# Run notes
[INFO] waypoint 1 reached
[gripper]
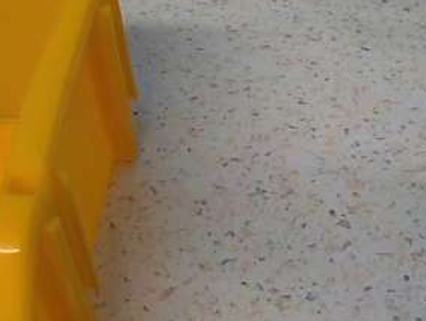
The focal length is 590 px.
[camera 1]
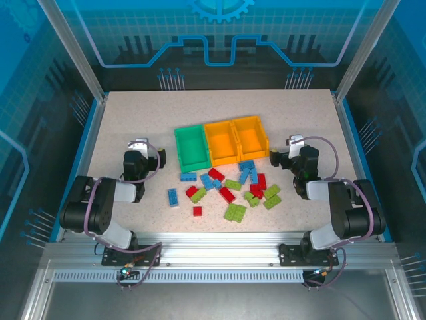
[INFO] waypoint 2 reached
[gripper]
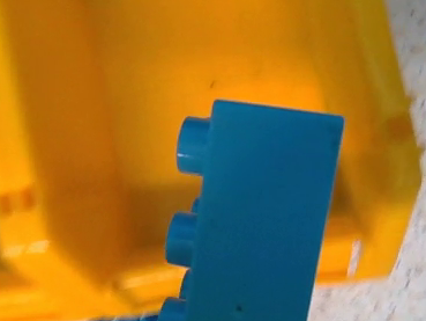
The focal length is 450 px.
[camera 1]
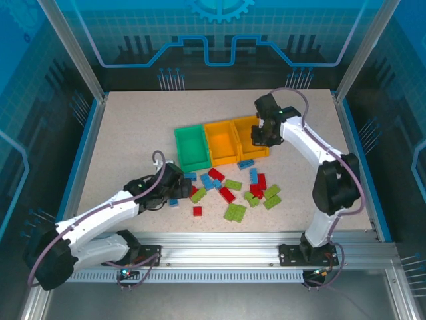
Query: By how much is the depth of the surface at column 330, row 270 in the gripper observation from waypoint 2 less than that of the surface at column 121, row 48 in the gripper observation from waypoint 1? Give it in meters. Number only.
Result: 0.069
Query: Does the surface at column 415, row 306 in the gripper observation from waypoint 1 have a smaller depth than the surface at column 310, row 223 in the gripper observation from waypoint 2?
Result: nope
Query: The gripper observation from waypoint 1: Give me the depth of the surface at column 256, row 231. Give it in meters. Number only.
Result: 0.222
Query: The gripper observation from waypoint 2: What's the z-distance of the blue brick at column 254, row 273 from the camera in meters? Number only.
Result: 0.071
